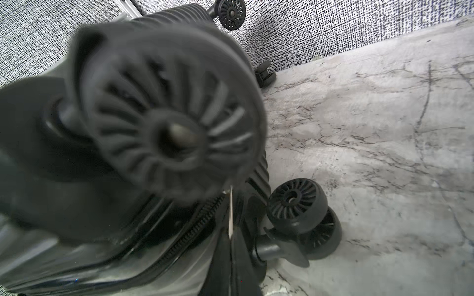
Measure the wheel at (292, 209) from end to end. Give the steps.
Real span ≈ 4.6 cm
Opposite edges: (271, 222), (323, 191)
Span in pixels = sqrt((323 - 271)^2 + (222 - 191)^2) = 61 px
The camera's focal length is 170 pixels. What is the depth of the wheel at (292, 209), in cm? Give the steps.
Distance from the camera = focal length * real span / span in pixels = 170 * 4.6 / 61 = 12.8 cm
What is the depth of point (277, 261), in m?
0.164
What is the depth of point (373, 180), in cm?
15.5
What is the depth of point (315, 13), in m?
0.322
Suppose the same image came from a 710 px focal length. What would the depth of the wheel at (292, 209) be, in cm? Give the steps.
Distance from the camera = focal length * real span / span in pixels = 710 * 4.6 / 61 = 53.5 cm
